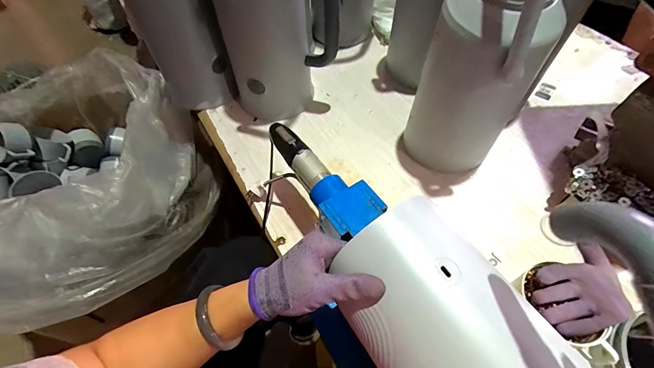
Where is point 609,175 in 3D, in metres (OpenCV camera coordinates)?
(0.451, -0.013, 0.519)

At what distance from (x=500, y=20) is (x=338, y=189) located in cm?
28.4

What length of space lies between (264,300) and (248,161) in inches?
15.55

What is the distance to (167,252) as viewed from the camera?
2.362ft

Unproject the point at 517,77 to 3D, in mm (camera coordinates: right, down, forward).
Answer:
(239, -134, 409)

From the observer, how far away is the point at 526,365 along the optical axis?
24.1 cm

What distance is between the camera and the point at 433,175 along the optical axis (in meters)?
0.634

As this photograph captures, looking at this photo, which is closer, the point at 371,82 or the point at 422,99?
the point at 422,99

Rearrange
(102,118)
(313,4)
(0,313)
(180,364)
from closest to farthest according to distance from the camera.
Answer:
(180,364)
(0,313)
(313,4)
(102,118)

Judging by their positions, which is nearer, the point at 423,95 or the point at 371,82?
the point at 423,95

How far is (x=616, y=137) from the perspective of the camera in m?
0.548

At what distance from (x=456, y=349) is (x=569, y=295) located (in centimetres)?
26.9

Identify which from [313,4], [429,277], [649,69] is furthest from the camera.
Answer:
[313,4]

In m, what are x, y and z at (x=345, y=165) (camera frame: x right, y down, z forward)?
(0.037, -0.037, 0.648)

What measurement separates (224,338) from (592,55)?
1029 mm

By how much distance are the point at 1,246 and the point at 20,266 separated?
0.047 metres

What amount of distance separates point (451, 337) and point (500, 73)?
1.078ft

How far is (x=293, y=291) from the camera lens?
0.988 ft

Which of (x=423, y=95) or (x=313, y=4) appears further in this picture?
(x=313, y=4)

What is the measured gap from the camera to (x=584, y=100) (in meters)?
0.736

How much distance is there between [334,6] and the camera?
21.12 inches

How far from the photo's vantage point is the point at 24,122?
2.976ft

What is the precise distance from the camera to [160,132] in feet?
2.436
